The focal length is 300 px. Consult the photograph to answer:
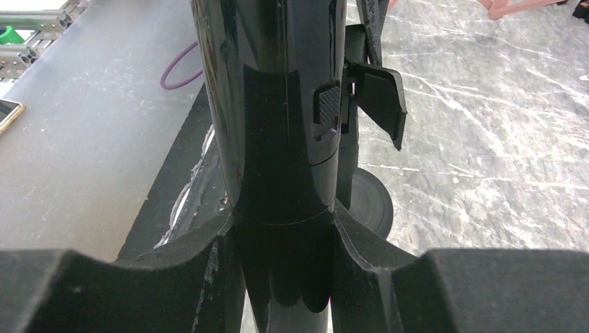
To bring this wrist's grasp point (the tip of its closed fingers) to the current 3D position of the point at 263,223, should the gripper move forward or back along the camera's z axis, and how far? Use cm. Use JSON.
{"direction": "back", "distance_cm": 5.6}

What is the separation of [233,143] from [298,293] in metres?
0.061

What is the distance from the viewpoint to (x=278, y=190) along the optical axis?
0.282 ft

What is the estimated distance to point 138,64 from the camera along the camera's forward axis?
54.4 centimetres

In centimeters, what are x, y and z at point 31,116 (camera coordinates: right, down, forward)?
(-45.0, -8.2, 50.0)

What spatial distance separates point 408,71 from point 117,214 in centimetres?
45.4

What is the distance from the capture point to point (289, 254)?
99 millimetres

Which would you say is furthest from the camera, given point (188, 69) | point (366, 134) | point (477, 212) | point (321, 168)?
point (188, 69)

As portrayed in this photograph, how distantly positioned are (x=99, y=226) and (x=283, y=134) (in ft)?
1.281

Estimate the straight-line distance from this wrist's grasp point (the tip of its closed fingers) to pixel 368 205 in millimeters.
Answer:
205

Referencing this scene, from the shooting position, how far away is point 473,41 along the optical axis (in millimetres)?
479

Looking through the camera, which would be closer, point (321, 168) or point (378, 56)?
point (321, 168)

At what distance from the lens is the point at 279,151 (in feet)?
0.261

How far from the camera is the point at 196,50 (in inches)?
21.43

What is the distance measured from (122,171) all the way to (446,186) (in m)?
0.421

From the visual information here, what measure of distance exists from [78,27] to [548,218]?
885mm

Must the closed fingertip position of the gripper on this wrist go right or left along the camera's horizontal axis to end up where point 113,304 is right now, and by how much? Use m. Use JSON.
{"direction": "left", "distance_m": 0.022}

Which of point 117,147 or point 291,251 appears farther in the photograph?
point 117,147

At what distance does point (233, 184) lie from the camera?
9.1cm

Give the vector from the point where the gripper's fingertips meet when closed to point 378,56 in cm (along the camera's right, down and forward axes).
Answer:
(5.2, -8.2, 2.6)

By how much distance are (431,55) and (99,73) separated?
0.576 m

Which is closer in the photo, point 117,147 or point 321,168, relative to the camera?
point 321,168

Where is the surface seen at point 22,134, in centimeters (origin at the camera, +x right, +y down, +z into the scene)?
(-44.4, -5.0, 47.8)

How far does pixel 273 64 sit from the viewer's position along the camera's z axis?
0.068 meters

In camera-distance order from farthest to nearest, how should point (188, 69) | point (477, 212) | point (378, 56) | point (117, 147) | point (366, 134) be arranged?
point (188, 69)
point (117, 147)
point (366, 134)
point (477, 212)
point (378, 56)

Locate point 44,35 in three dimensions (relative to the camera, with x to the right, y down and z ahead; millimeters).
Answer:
(-547, -278, 639)

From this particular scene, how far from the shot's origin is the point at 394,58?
0.478 metres
